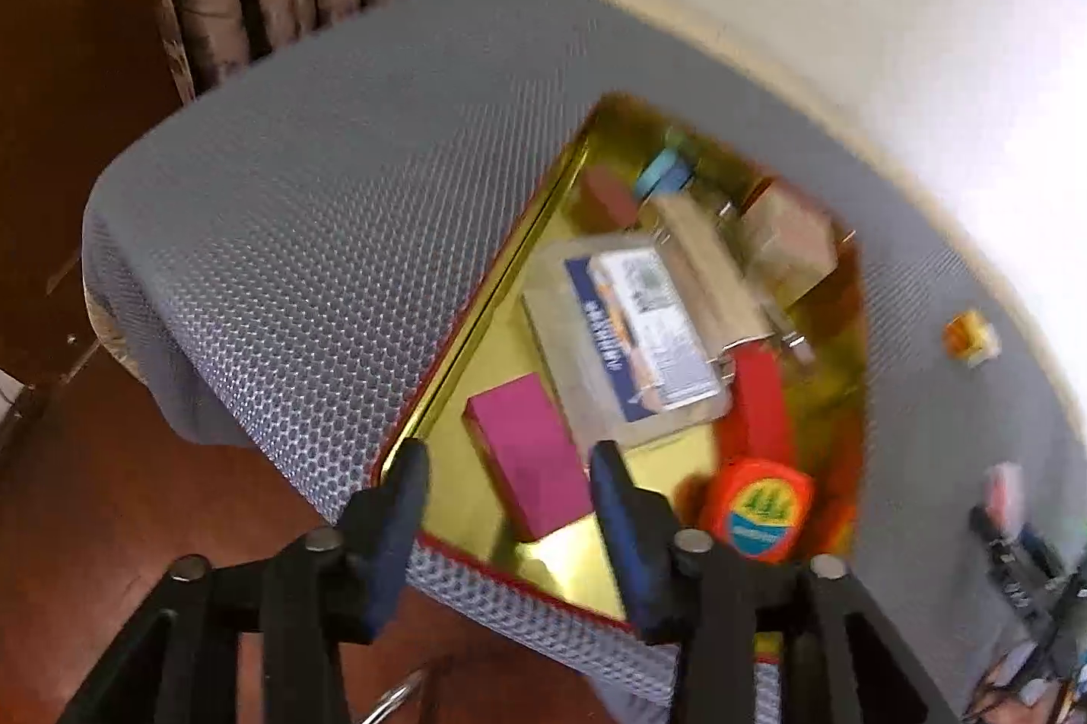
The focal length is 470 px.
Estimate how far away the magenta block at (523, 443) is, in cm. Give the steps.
Physical span ≈ 5.9 cm
Opposite edges: (497, 385), (561, 529)
Apparent span = √((561 - 497)² + (529 - 385)²) = 158 px
Distance = focal length · physical span / apparent span = 470 · 5.9 / 158 = 17.6 cm
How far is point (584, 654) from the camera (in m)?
0.16
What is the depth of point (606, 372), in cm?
17.0
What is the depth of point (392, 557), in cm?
8.3
